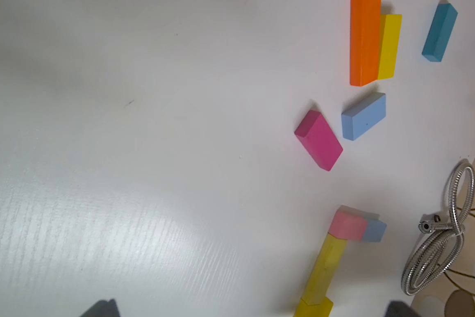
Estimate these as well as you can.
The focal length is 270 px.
Which one's nearer, the blue block @ [445, 18] or the small yellow block @ [390, 21]?
a: the small yellow block b: the blue block
=> a: the small yellow block
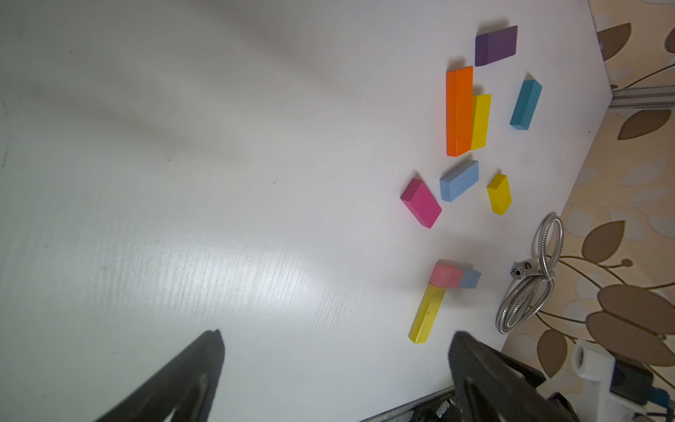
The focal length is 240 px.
Which one's nearer, the orange block @ [458, 78] or the short yellow block @ [432, 298]?
a: the orange block b: the short yellow block
=> a: the orange block
